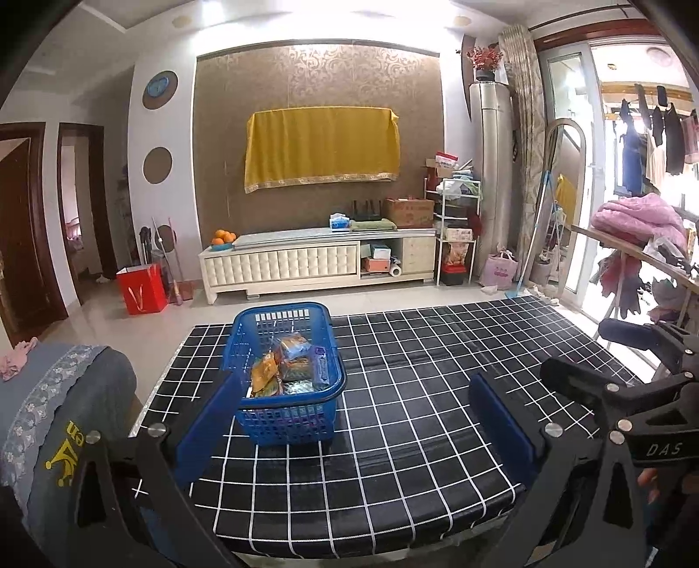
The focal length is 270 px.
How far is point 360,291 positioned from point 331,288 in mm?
215

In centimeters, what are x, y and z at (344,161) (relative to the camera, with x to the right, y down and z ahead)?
(-7.2, -98.3, 183.8)

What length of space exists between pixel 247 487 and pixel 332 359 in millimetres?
239

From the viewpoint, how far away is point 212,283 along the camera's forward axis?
1.753 metres

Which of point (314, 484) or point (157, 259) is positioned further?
point (157, 259)

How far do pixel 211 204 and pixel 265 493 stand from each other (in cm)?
212.8

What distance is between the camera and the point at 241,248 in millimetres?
1701

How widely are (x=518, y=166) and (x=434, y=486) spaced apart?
2332 mm

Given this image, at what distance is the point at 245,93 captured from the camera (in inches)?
60.01

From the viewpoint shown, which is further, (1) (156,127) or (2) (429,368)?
(1) (156,127)

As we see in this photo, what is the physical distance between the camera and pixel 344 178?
6.210ft

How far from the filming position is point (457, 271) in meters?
1.972

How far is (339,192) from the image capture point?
198.3 cm

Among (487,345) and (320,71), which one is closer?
(487,345)

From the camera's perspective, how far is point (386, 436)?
382 mm

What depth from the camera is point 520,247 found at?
1.914m

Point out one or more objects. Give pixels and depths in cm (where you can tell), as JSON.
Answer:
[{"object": "red bag", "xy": [142, 291], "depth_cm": 156.0}, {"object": "blue plastic basket", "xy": [286, 411], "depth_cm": 31.8}, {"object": "white low cabinet", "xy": [315, 264], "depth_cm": 184.5}, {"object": "black checked cloth", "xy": [415, 415], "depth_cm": 41.9}, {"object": "grey cushioned seat", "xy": [57, 420]}]

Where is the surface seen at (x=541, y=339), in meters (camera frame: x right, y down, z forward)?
(0.510, 0.127, 0.588)
